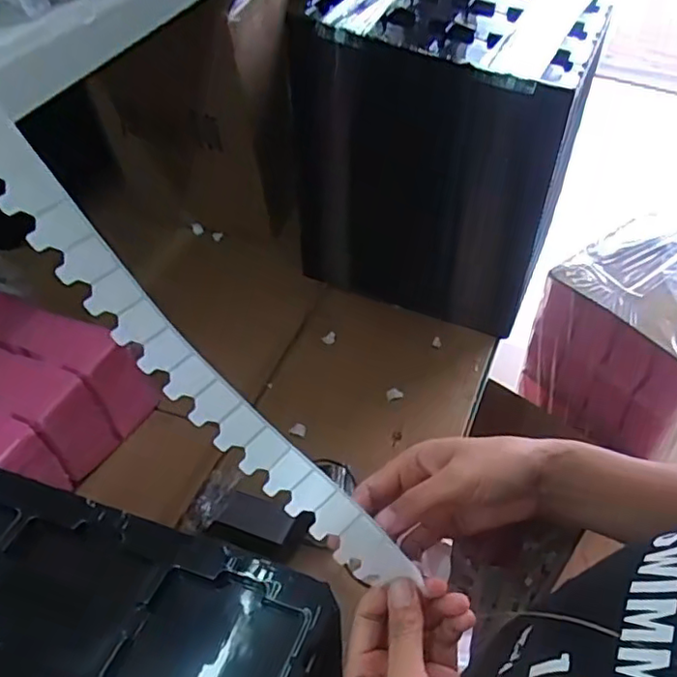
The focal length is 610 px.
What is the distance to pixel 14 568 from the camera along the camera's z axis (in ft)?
1.354

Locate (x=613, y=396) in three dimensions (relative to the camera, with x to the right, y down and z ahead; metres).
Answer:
(0.513, 0.105, 1.071)

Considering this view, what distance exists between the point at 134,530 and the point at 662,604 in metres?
0.340

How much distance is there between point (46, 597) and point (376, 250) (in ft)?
2.367

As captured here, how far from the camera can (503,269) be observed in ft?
3.186

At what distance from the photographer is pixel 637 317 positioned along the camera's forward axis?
938 mm

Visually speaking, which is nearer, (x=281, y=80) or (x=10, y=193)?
(x=10, y=193)

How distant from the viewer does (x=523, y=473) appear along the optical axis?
384 millimetres

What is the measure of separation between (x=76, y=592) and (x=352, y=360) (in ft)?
1.972

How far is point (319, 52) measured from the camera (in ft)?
2.704

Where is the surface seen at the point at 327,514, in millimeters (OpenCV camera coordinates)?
(-6, 100, 341)

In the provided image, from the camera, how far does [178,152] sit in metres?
1.046

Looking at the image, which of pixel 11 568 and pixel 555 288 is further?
pixel 555 288

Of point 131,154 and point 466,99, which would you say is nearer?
point 466,99

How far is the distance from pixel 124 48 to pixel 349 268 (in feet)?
1.395

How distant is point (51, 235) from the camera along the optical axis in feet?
1.154

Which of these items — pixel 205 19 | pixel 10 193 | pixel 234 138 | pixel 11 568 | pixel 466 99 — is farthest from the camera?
pixel 234 138

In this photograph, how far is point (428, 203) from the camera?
3.057ft

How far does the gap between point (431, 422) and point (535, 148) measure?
414 millimetres

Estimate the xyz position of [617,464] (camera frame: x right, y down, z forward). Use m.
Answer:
(0.199, 0.089, 0.403)

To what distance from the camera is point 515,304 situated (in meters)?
0.999

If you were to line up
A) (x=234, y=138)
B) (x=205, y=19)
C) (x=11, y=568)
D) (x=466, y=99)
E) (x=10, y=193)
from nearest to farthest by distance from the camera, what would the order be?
(x=10, y=193) < (x=11, y=568) < (x=466, y=99) < (x=205, y=19) < (x=234, y=138)

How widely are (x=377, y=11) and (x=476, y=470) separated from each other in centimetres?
71.5
